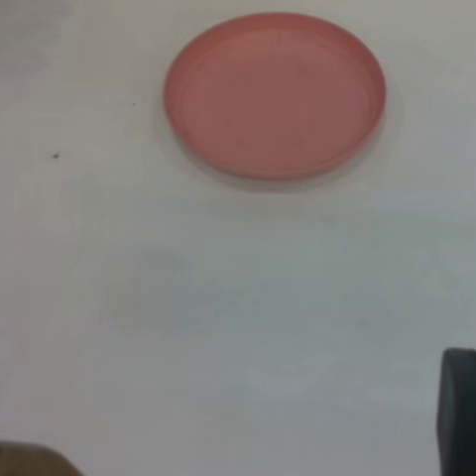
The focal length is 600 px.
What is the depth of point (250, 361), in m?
0.44
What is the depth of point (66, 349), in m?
0.44
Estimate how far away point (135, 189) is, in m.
0.52
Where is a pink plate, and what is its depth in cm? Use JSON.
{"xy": [274, 94], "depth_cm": 57.2}
